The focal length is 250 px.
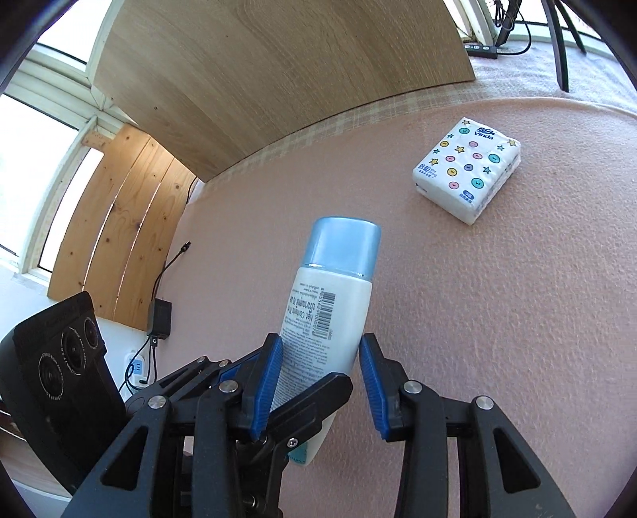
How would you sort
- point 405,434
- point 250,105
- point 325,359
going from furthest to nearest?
point 250,105, point 325,359, point 405,434

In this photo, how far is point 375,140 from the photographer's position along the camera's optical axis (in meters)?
0.221

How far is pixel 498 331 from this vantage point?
11.4 cm

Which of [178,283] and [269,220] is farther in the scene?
[178,283]

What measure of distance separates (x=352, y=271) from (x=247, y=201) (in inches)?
10.58

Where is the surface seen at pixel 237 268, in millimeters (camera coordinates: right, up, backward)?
(-100, 9, -289)

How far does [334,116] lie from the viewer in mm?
281

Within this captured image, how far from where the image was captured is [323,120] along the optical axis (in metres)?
0.292

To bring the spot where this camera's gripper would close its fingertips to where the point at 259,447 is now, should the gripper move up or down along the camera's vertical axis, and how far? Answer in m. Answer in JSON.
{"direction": "down", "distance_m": 0.026}

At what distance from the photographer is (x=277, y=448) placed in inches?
2.97

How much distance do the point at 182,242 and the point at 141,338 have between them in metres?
0.247

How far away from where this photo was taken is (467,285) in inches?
5.29

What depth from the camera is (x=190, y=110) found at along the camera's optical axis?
30.3 cm

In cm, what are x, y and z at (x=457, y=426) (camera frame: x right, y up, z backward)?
(4.6, -5.1, -6.1)

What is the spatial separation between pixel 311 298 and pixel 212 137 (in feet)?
1.321

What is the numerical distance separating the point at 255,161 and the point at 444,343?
37.6 centimetres

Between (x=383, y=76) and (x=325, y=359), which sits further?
(x=383, y=76)

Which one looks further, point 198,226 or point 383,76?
point 198,226

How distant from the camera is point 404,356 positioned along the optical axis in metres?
0.145

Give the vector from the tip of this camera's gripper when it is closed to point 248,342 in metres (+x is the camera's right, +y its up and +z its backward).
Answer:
(-0.074, -0.031, -0.107)

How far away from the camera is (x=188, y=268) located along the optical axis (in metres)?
0.392

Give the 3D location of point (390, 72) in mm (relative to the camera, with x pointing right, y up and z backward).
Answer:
(81, 231, -199)

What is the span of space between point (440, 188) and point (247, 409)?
0.515 ft

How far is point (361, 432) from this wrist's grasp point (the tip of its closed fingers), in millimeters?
78

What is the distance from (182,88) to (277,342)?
414 millimetres

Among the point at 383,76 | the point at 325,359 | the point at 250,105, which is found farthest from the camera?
the point at 250,105

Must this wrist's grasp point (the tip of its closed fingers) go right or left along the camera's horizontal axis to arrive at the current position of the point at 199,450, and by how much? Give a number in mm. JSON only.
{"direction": "left", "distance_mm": 33}
